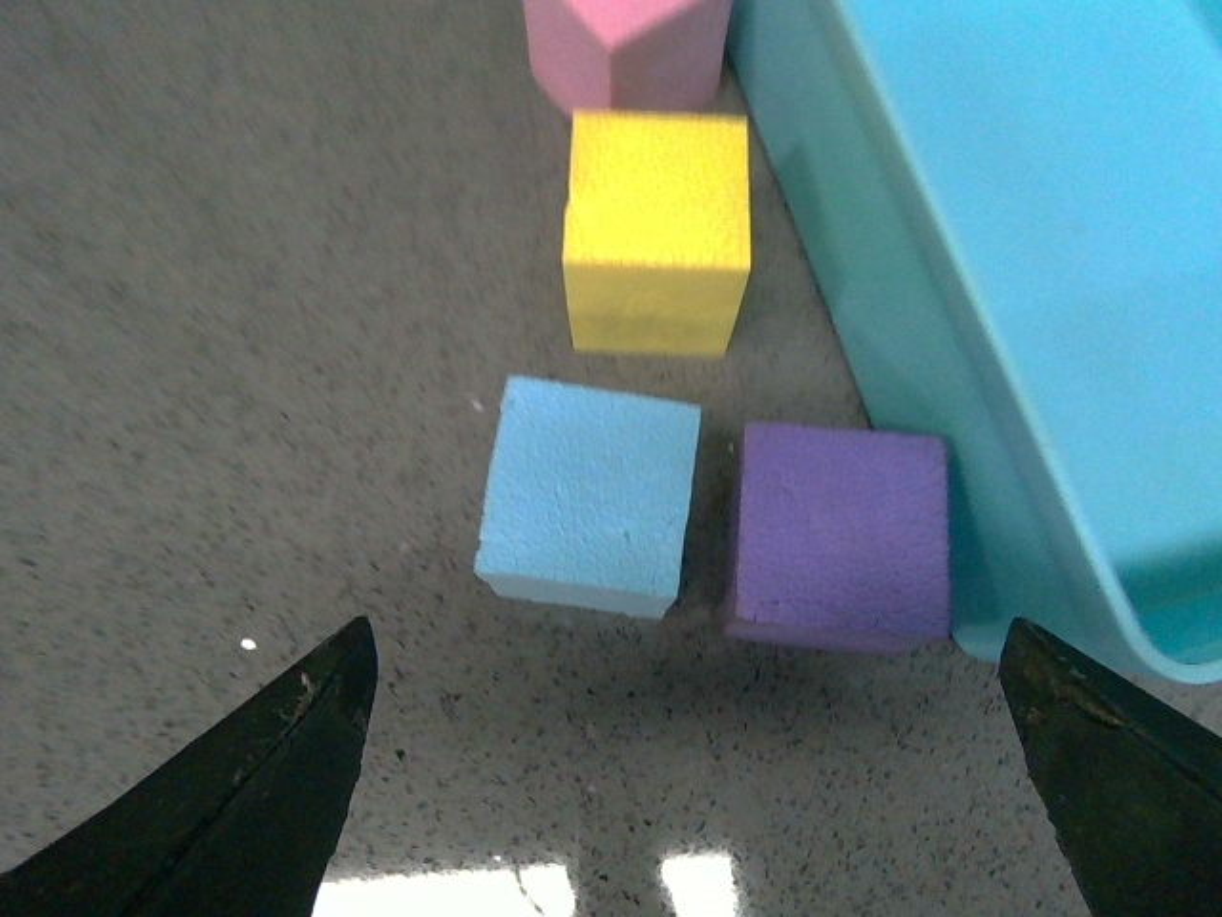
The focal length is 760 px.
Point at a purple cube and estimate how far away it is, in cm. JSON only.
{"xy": [842, 553], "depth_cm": 20.8}
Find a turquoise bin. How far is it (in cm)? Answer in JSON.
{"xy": [999, 170], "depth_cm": 31.6}
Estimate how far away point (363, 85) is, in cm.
33.3
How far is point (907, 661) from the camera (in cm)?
25.5
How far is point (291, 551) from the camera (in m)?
0.268
